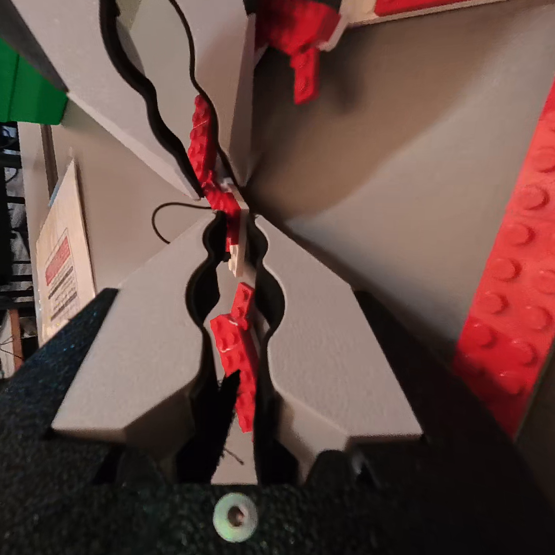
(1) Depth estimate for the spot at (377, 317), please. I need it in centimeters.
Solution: 9.2 centimetres
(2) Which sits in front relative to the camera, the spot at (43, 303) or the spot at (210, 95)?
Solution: the spot at (210, 95)
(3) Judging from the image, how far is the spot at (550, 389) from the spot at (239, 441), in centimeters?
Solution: 12.3 centimetres
